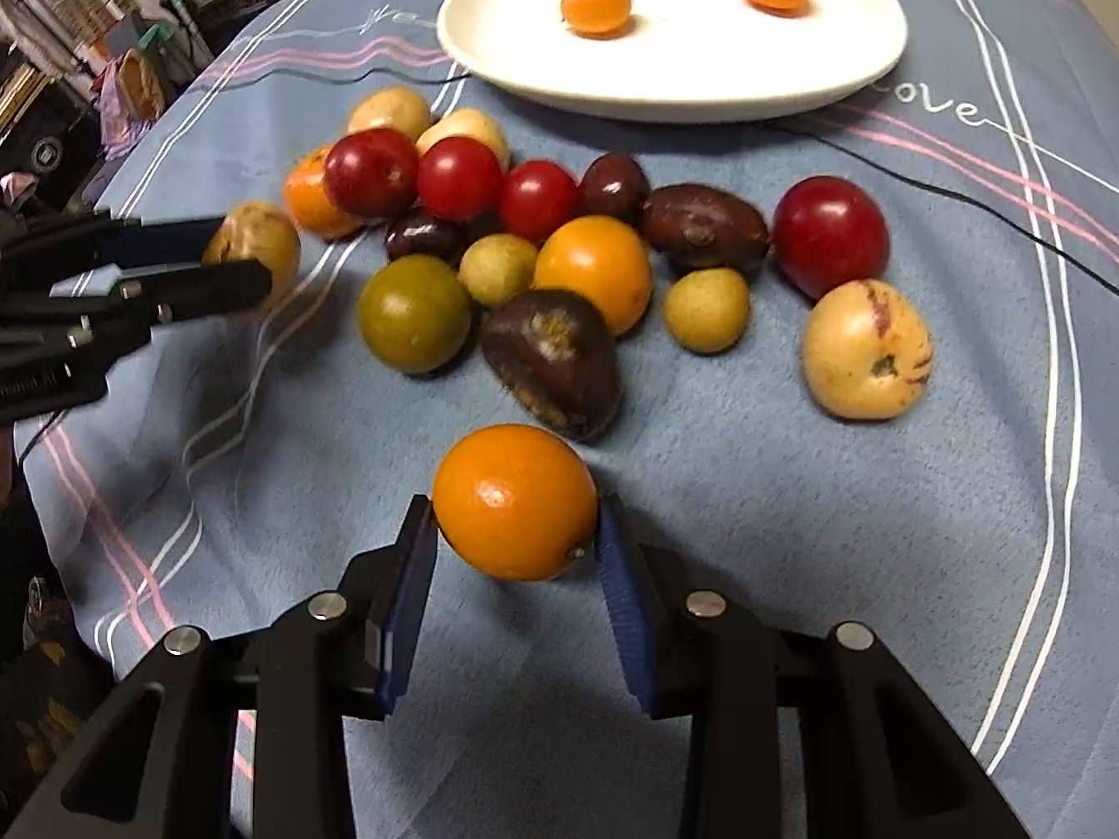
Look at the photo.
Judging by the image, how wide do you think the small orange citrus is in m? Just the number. 0.038
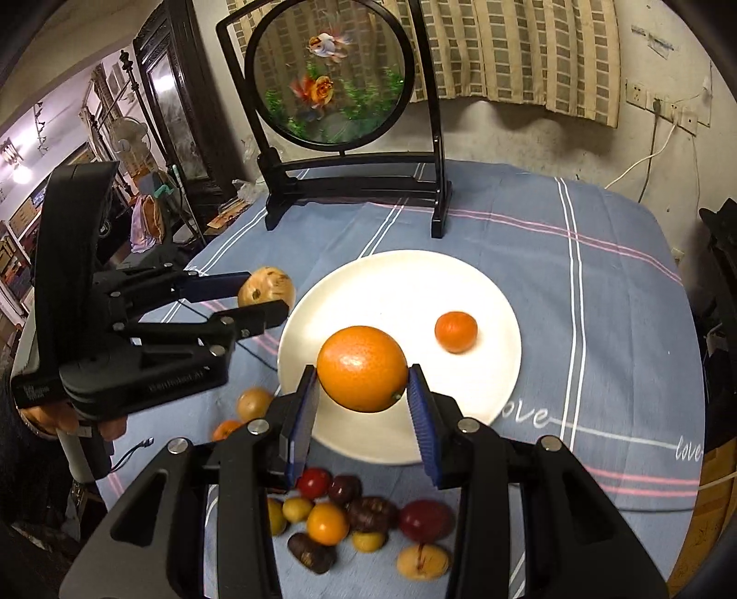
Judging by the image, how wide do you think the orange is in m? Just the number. 0.038
